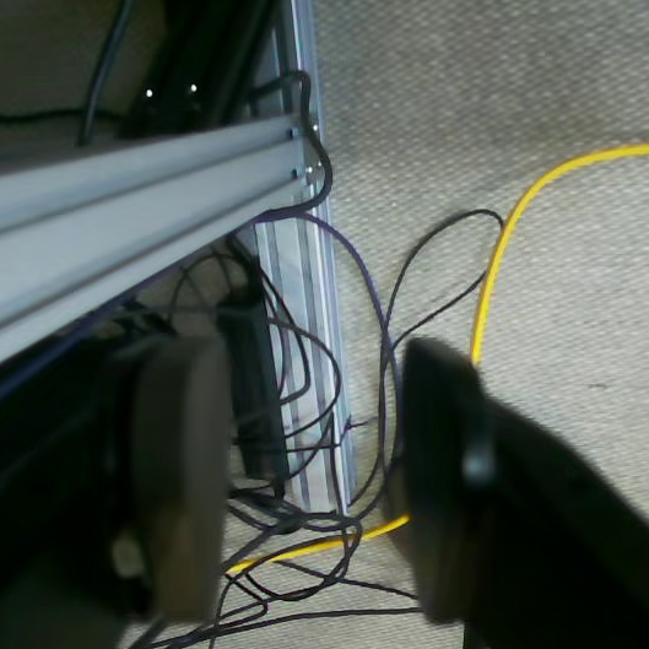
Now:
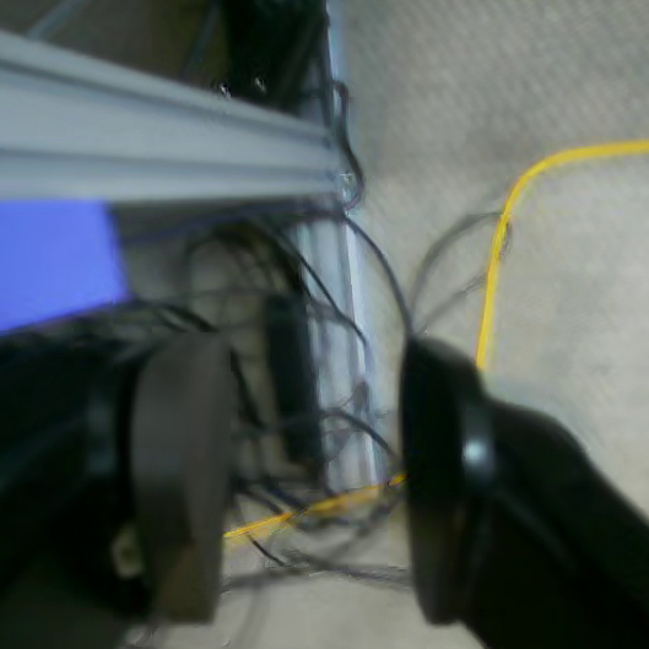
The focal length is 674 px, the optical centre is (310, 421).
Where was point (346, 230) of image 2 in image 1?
[311, 227]
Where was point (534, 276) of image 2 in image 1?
[530, 282]
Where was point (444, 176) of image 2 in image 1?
[430, 162]
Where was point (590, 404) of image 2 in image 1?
[585, 422]
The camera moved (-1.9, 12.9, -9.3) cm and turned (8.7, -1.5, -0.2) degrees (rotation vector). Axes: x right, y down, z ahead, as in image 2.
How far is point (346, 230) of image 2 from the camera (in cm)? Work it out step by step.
Same point in image 1: (311, 227)
Lens distortion: small
Corrected for the turn = (311, 227) rotated by (-8.7, 1.5, 0.2) degrees = (329, 334)
Parallax in y = 334 - 230 = 104 px
Pixels from centre = 334 - 421 = -87 px
Depth = (focal length · move down - pixels from centre · move ahead) / parallax = (674 · 12.9 - (-87) · (-9.3)) / 104 = (8694.6 - 809.1) / 104 = 7885.5 / 104 = 75.8 cm
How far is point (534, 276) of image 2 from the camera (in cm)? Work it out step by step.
Same point in image 1: (530, 282)
Lens distortion: small
Corrected for the turn = (530, 282) rotated by (-8.7, 1.5, 0.2) degrees = (546, 386)
Parallax in y = 386 - 276 = 110 px
Pixels from centre = 386 - 421 = -35 px
Depth = (focal length · move down - pixels from centre · move ahead) / parallax = (674 · 12.9 - (-35) · (-9.3)) / 110 = (8694.6 - 325.5) / 110 = 8369.1 / 110 = 76.1 cm
